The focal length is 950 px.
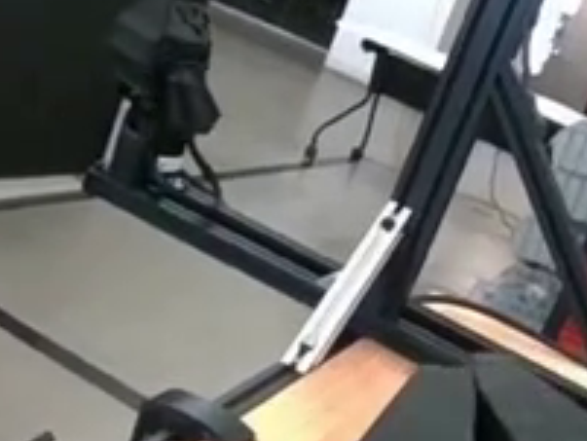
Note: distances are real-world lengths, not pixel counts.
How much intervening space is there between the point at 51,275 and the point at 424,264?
198.6cm

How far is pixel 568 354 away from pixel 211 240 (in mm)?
316

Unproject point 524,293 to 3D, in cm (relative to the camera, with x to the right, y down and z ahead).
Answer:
(73.3, 23.1, 294.2)

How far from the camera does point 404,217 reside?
69.9cm

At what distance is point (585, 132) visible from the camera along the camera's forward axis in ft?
8.562

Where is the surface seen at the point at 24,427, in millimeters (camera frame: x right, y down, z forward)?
(-518, 404, 1890)

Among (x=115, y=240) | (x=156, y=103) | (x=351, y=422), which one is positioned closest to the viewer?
(x=351, y=422)

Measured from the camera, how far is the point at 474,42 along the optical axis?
2.181 feet

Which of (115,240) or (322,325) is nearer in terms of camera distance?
(322,325)

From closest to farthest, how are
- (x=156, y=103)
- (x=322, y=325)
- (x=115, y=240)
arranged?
(x=322, y=325) < (x=156, y=103) < (x=115, y=240)

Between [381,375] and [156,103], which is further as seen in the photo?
[156,103]

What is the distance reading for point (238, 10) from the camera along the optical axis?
196.12 inches

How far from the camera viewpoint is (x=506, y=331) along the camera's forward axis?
0.806 m

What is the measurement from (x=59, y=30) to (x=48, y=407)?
132.7 centimetres

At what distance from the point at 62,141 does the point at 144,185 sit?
242.4 centimetres

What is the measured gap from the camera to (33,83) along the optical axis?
114.47 inches

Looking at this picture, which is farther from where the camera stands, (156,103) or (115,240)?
(115,240)

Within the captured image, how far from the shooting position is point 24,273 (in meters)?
2.541

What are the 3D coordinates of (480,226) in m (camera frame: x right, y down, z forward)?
(0.693, 0.022, 3.439)

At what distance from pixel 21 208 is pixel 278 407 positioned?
98.60 inches

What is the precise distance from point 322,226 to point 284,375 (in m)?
2.779

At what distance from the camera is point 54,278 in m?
2.563

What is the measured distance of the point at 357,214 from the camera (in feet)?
12.068
